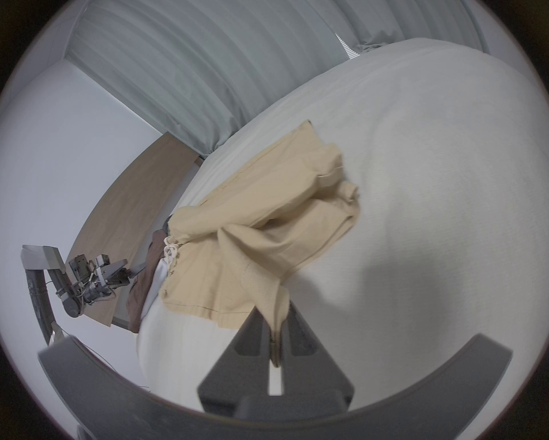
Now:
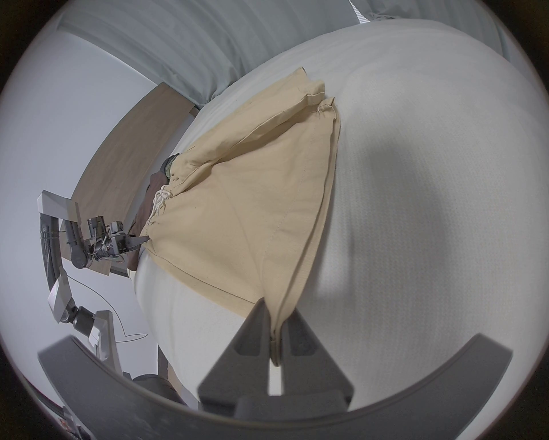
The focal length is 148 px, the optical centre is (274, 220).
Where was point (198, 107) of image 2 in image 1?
[202, 157]
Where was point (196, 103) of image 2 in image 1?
[201, 153]
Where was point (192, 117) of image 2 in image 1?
[197, 167]
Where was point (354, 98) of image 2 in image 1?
[390, 177]
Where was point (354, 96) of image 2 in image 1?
[388, 172]
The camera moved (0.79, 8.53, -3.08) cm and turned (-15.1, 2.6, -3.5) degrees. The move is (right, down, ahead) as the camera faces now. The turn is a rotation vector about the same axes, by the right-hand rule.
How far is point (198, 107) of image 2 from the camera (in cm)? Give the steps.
Same point in image 1: (202, 157)
Lens distortion: too large to triangulate
Depth by eye ~ 108.0 cm
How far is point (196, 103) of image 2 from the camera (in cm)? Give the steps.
Same point in image 1: (201, 153)
Lens distortion: too large to triangulate
Depth by eye ~ 103.7 cm
